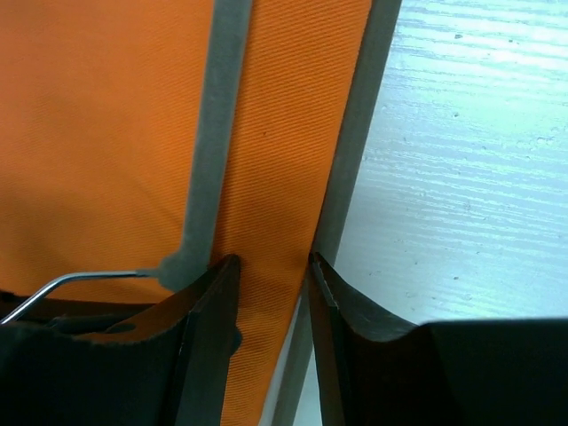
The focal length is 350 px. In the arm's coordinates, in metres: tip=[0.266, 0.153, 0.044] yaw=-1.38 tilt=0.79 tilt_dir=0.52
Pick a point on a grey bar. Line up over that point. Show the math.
Grey bar: pixel (382, 21)
Going straight down, the gripper lands at: (273, 260)
Error right in the image ≈ 0.042 m
Error up in the image ≈ 0.093 m
Image right, in the arm's axes = (cos(yaw), sin(yaw)) = (cos(-1.38), sin(-1.38)) = (0.190, -0.982)
Image up, in the arm's axes = (-sin(yaw), cos(yaw)) = (0.982, 0.190)
Move = error right * image right + error up * image up = 0.042 * (0.190, -0.982) + 0.093 * (0.982, 0.190) = (0.099, -0.024) m
Target = tip + move = (0.266, 0.153) + (0.099, -0.024) = (0.365, 0.129) m
Length of the move = sqrt(0.099^2 + (-0.024)^2) = 0.102 m
Lined up to begin with (within 0.02 m)? 0.102 >= 0.02, so no
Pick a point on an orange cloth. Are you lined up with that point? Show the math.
Orange cloth: pixel (101, 80)
Going straight down, the gripper lands at: (273, 260)
Error right in the image ≈ -0.075 m
Error up in the image ≈ 0.078 m
Image right, in the arm's axes = (cos(yaw), sin(yaw)) = (cos(-1.38), sin(-1.38)) = (0.190, -0.982)
Image up, in the arm's axes = (-sin(yaw), cos(yaw)) = (0.982, 0.190)
Move = error right * image right + error up * image up = -0.075 * (0.190, -0.982) + 0.078 * (0.982, 0.190) = (0.062, 0.088) m
Target = tip + move = (0.266, 0.153) + (0.062, 0.088) = (0.328, 0.241) m
Length of the move = sqrt(0.062^2 + 0.088^2) = 0.108 m
Lined up (within 0.02 m)? 0.108 >= 0.02, so no
